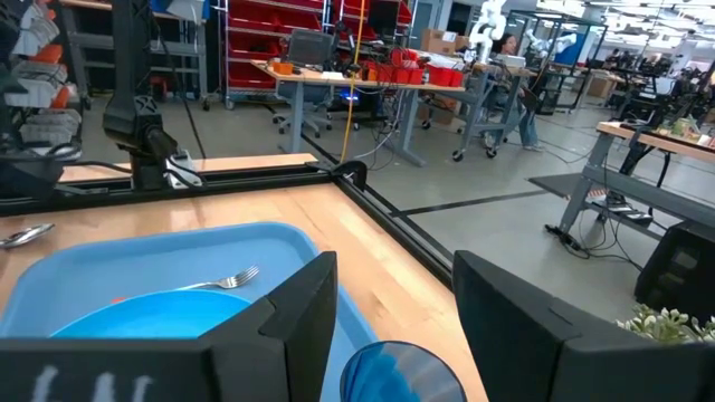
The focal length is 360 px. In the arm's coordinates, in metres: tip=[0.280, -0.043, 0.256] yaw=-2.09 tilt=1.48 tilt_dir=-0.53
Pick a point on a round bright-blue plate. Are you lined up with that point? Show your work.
Round bright-blue plate: pixel (177, 313)
Where the gripper would land if lowered straight down: below the image
Gap right in the image ~ -0.187 m
Gap up in the image ~ 0.214 m
Image right, in the arm's axes = (cos(yaw), sin(yaw)) = (cos(-2.09), sin(-2.09)) = (-0.496, -0.868)
Image up, in the arm's axes = (-sin(yaw), cos(yaw)) = (0.868, -0.496)
Move = gap right * image right + gap up * image up = -0.187 * (-0.496, -0.868) + 0.214 * (0.868, -0.496) = (0.279, 0.056) m
Target = tip + move = (0.280, -0.043) + (0.279, 0.056) = (0.559, 0.013) m
Length of the move = sqrt(0.279**2 + 0.056**2) = 0.285 m
Lined up (within 0.02 m)? 0.285 >= 0.02, so no
